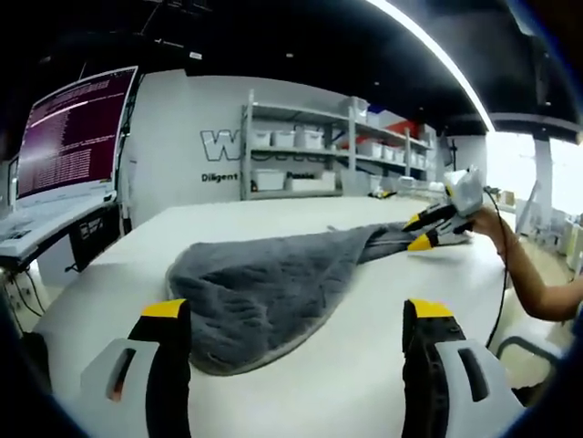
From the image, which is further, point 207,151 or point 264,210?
point 207,151

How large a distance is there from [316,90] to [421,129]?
3.294 m

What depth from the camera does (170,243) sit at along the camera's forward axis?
380 millimetres

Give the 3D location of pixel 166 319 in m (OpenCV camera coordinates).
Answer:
(-0.063, 0.049, 0.069)

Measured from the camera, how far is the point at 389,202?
1.172 meters

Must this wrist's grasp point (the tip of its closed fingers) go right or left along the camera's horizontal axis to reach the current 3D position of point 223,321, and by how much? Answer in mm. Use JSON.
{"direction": "left", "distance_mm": 68}

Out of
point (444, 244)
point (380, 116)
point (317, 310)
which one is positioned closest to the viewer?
point (317, 310)

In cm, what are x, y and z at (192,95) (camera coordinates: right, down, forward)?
(-149.8, -178.4, 210.1)

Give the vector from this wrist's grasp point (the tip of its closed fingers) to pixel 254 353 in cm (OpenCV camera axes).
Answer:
(-3.0, 5.8, 0.1)

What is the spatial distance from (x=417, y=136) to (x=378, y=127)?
2476 mm

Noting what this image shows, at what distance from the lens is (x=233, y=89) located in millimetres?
2361

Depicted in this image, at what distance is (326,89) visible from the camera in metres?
2.974

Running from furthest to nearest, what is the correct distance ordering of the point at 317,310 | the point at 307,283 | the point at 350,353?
the point at 307,283, the point at 317,310, the point at 350,353

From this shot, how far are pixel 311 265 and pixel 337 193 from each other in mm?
2587

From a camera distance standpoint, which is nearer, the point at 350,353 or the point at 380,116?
the point at 350,353

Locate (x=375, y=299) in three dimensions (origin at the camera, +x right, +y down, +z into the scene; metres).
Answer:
(0.097, 0.098, 0.205)

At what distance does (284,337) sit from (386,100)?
14.587 ft

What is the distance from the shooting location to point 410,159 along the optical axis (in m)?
3.267

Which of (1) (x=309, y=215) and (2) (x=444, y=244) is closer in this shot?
(2) (x=444, y=244)

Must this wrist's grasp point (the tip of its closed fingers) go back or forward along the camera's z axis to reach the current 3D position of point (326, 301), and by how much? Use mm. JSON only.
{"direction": "forward", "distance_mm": 77}

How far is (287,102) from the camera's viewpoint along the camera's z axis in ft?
8.952

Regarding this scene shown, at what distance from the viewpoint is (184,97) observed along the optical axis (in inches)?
79.91

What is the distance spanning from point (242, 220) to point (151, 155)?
2.393 meters

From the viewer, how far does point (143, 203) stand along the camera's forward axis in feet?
6.672

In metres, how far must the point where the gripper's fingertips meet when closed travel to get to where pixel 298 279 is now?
0.132

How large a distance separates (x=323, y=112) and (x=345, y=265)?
104.12 inches

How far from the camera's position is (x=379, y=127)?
2.872 m
